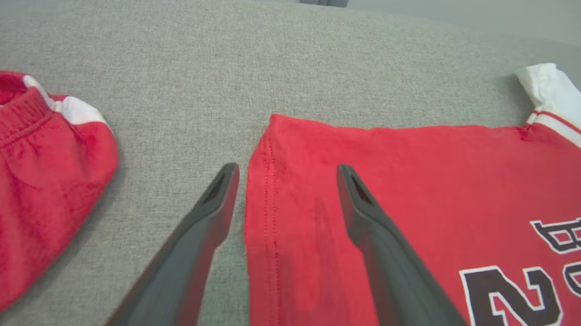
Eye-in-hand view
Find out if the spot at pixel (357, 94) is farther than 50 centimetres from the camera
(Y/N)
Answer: N.
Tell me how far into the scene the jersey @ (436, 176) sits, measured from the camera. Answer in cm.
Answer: Somewhere near 18.9 centimetres.
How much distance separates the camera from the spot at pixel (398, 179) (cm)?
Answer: Depth: 18.1 centimetres.
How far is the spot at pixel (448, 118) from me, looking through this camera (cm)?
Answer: Roughly 21.6 centimetres.
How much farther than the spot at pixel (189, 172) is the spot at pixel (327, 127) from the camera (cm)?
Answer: Just about 2.9 centimetres.
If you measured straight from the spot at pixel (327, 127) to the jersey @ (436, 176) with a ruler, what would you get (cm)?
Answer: 9.1 centimetres or so.
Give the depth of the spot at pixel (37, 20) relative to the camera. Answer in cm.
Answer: I'd estimate 18.9 centimetres.
